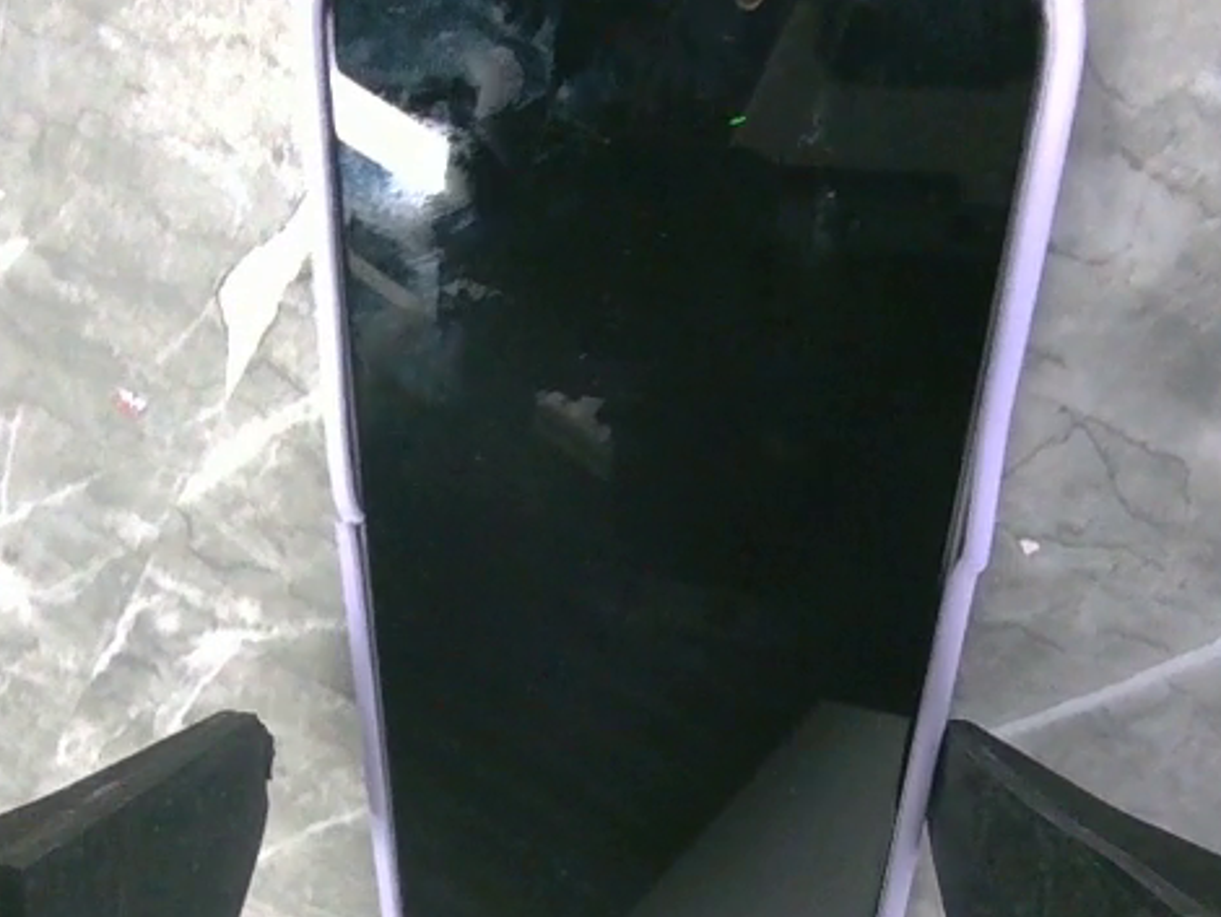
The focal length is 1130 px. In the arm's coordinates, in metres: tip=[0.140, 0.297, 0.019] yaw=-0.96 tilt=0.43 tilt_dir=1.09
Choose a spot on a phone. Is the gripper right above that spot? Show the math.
Phone: at (689, 190)
Going straight down, the gripper lands at: (594, 725)
Offset right in the picture ≈ 0.011 m
Offset up in the picture ≈ 0.069 m
Picture right, in the arm's axes = (cos(yaw), sin(yaw)) = (cos(-0.96), sin(-0.96)) = (0.574, -0.819)
Picture up, in the arm's axes = (-sin(yaw), cos(yaw)) = (0.819, 0.574)
Move = offset right × picture right + offset up × picture up = 0.011 × (0.574, -0.819) + 0.069 × (0.819, 0.574) = (0.063, 0.031) m
New position = tip + move = (0.140, 0.297) + (0.063, 0.031) = (0.203, 0.328) m
Distance to move = √(0.063² + 0.031²) = 0.070 m
Lined up (within 0.02 m)? 0.070 ≥ 0.02, so no
